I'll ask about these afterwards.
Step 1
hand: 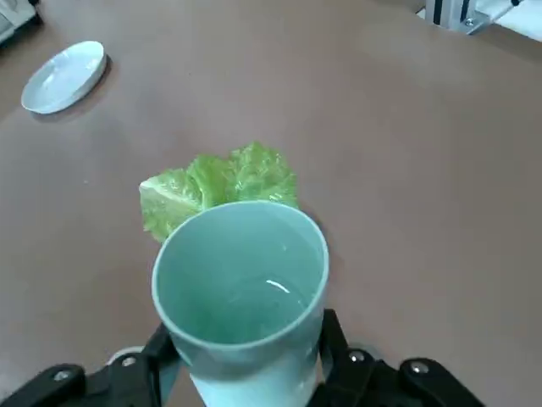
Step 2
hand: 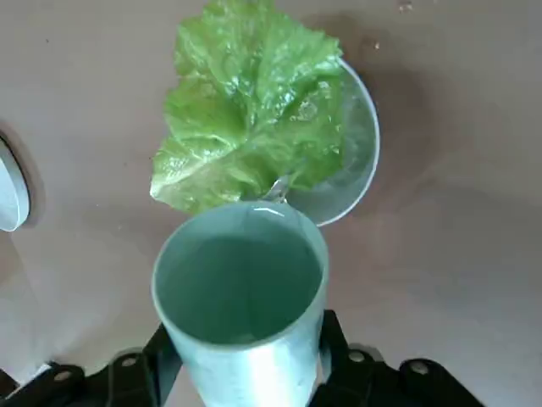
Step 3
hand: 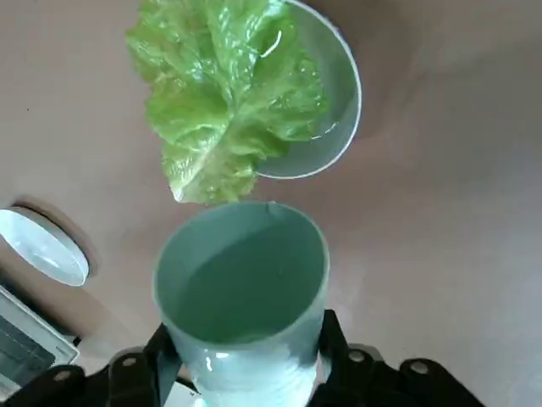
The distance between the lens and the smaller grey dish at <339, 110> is 20.6 centimeters.
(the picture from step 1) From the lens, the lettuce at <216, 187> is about 29.5 centimeters away.
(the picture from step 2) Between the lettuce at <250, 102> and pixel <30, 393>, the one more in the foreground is pixel <30, 393>.
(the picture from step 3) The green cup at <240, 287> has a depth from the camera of 17.1 centimeters.
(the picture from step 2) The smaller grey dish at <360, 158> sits 19.4 centimeters from the camera.
